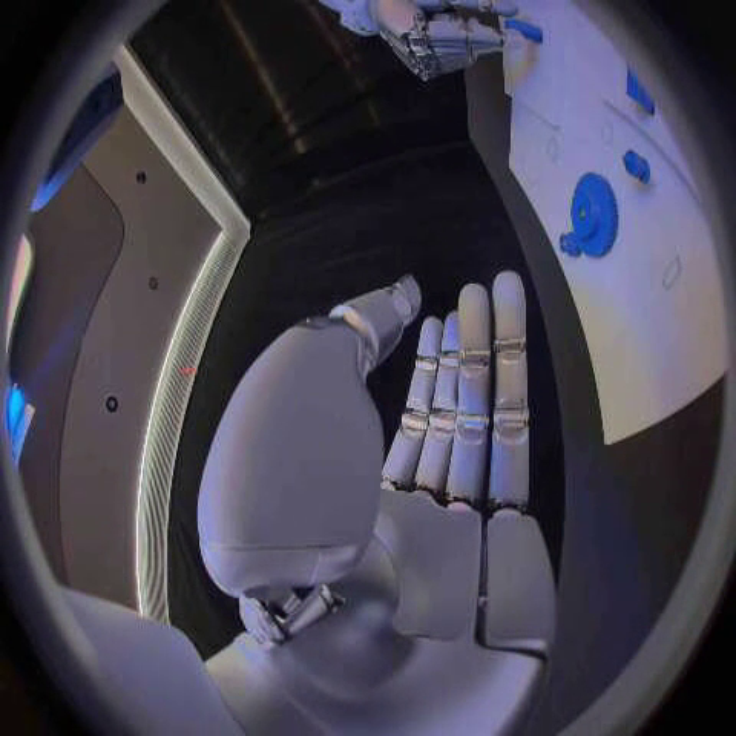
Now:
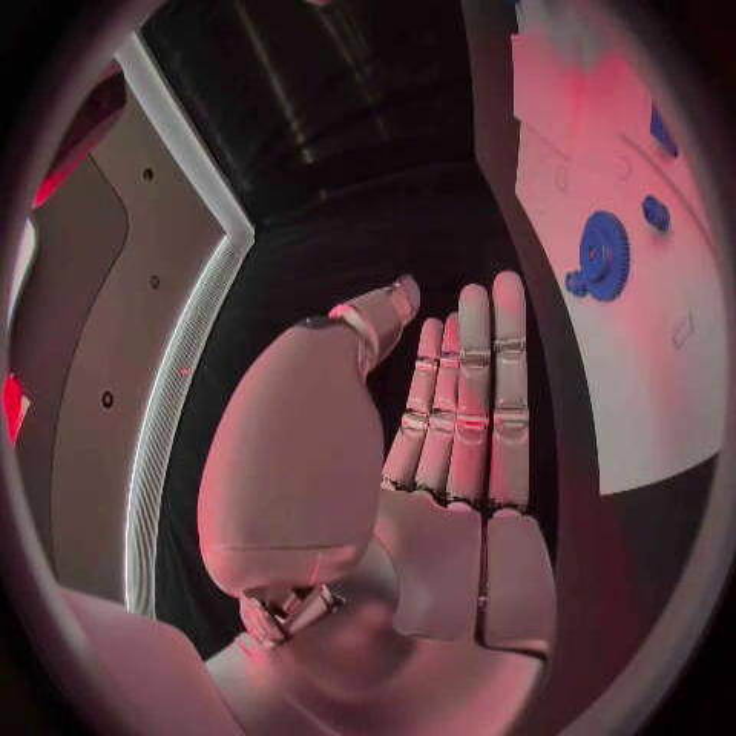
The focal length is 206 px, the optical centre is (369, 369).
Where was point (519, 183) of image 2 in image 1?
[511, 156]
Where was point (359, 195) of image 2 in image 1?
[354, 182]
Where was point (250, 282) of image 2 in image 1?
[248, 277]
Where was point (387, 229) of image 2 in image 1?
[383, 213]
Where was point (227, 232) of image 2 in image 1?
[223, 228]
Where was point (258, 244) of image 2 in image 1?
[254, 238]
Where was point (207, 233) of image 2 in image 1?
[203, 231]
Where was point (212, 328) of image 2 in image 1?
[212, 326]
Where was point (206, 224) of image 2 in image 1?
[201, 222]
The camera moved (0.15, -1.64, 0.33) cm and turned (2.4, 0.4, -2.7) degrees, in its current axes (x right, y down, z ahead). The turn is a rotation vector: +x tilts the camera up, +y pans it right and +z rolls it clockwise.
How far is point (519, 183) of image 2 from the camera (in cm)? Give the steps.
In image 1: (511, 156)
Lens distortion: too large to triangulate
Depth by eye ≈ 24.1 cm
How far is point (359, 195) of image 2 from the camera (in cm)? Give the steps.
In image 1: (354, 182)
Lens distortion: too large to triangulate
Depth by eye ≈ 114.2 cm
